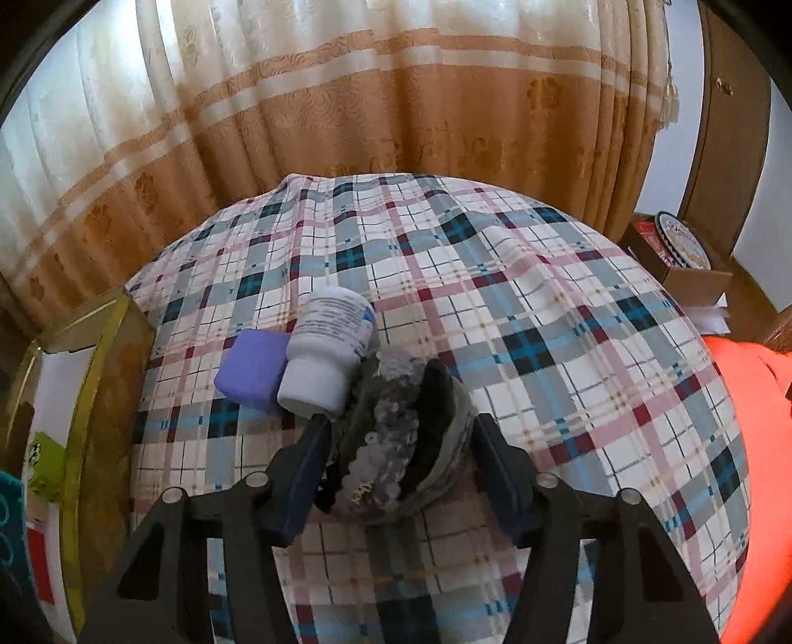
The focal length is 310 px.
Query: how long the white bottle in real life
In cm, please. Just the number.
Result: 6.0
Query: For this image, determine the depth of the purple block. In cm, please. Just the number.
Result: 13.4
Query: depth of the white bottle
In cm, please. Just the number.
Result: 11.9
